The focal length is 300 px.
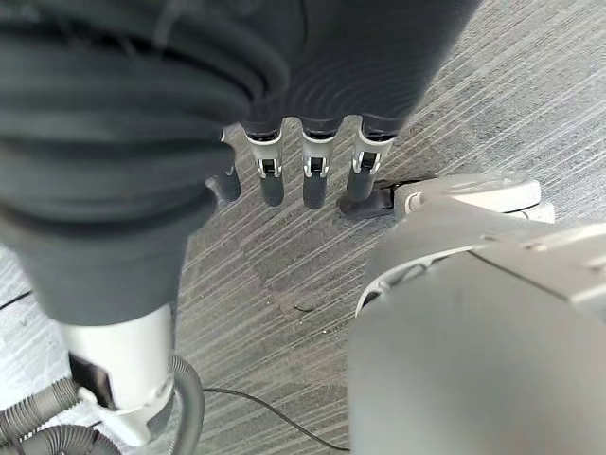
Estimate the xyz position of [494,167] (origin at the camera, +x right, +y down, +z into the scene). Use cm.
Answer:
(36.5, -13.5, 52.8)

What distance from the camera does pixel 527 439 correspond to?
84mm

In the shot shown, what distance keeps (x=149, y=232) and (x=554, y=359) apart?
0.12 metres

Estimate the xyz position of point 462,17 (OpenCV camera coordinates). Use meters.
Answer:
(0.039, -0.050, 0.066)

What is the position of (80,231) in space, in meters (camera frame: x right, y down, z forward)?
(-0.032, -0.002, 0.046)

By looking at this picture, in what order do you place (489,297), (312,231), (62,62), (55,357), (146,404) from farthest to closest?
(55,357) → (312,231) → (489,297) → (146,404) → (62,62)

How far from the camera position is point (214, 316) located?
2.524ft

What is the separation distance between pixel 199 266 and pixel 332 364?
15.77 inches

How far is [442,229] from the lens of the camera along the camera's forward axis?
0.707 ft

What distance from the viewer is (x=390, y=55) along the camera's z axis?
0.228 feet

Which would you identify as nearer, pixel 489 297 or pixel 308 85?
pixel 308 85

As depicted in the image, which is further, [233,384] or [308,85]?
[233,384]

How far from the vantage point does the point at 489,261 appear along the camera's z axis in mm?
145

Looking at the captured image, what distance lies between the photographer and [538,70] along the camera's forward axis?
48.0 cm

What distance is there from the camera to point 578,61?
0.46m

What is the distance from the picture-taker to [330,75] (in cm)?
7.3

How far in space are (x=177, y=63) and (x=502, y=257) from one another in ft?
0.52

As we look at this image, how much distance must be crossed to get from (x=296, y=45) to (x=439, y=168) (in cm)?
57.6

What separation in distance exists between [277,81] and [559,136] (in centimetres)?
63.6

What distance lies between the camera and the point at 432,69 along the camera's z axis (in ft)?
0.27

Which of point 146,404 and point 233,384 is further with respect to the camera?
point 233,384

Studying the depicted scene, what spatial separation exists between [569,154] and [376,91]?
0.61 metres

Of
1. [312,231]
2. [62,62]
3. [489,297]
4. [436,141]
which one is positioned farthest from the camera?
[312,231]
